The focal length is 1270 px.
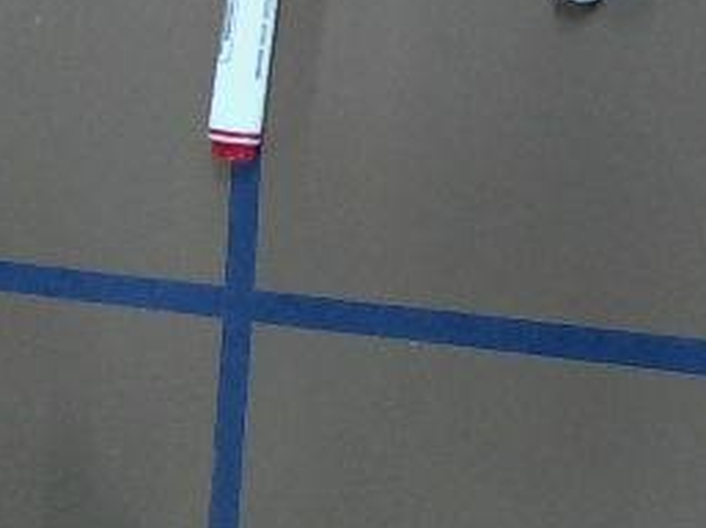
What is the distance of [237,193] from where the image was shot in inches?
15.72

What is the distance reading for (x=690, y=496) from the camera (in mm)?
353

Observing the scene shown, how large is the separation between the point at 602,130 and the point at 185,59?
0.443ft

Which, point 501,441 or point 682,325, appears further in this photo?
point 501,441

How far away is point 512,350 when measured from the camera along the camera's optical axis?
0.370 meters

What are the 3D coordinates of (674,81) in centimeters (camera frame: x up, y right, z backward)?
(5.0, 8.9, -34.3)

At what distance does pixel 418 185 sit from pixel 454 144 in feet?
0.054

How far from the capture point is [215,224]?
0.403 m

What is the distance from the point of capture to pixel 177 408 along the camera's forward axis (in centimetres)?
41.4

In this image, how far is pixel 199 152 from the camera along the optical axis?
0.403 metres

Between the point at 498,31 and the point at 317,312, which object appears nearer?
the point at 498,31

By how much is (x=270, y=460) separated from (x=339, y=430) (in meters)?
0.025

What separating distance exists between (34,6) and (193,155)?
0.075 metres

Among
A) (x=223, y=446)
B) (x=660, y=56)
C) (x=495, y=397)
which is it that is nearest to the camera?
(x=660, y=56)

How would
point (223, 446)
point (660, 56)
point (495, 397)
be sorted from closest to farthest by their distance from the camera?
point (660, 56)
point (495, 397)
point (223, 446)

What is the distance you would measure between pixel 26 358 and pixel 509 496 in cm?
16.6

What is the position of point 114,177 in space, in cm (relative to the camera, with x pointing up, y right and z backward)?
(2.8, -7.5, -41.6)

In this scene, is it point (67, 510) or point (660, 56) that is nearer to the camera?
point (660, 56)

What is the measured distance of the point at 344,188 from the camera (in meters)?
0.385

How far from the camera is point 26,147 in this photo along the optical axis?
1.403ft

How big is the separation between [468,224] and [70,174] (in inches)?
5.31

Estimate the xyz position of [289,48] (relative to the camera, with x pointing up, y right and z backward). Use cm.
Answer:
(6.6, -1.9, -38.8)

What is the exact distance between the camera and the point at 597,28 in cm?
35.0
